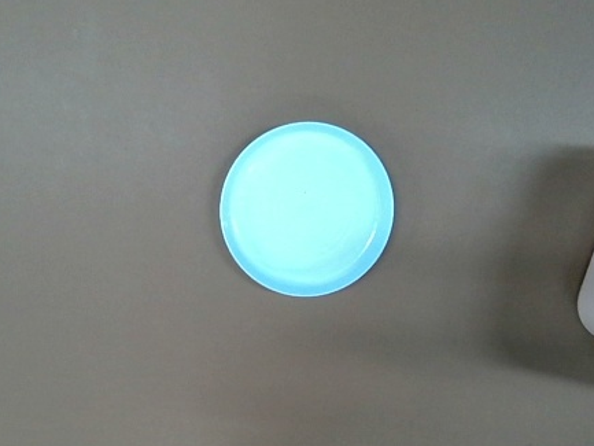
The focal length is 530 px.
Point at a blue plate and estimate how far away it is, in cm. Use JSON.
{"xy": [307, 196], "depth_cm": 57.9}
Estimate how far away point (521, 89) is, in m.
0.556
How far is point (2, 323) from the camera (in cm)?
62.3
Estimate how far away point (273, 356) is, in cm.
62.4
